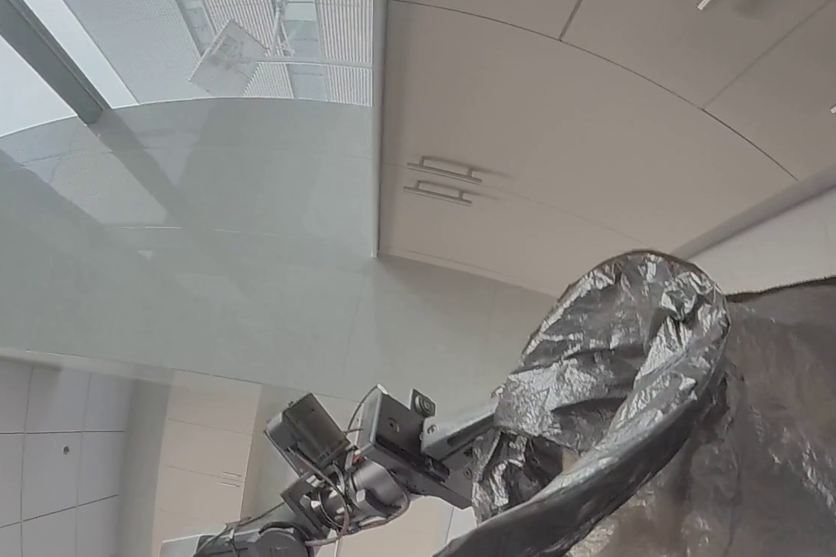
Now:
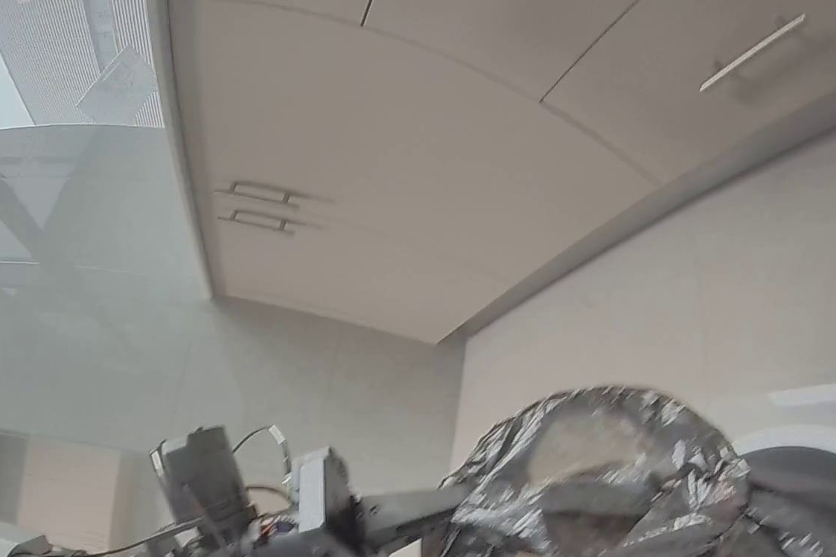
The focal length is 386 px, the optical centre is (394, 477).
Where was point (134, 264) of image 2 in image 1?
[302, 226]
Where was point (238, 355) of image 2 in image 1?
[403, 310]
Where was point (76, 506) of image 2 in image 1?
[216, 449]
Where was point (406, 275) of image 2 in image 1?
[565, 241]
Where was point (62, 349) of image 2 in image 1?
[239, 301]
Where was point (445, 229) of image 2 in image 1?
[608, 204]
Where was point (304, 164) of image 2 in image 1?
[490, 144]
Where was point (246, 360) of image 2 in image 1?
[410, 314]
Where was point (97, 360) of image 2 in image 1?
[274, 312]
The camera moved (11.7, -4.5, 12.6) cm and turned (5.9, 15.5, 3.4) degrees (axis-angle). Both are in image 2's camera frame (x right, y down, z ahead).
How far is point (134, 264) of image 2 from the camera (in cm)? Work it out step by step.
Same point in image 1: (302, 226)
Lens distortion: too large to triangulate
Depth ≈ 82.7 cm
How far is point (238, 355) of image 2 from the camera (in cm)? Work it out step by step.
Same point in image 1: (403, 310)
Lens distortion: too large to triangulate
Depth ≈ 93.4 cm
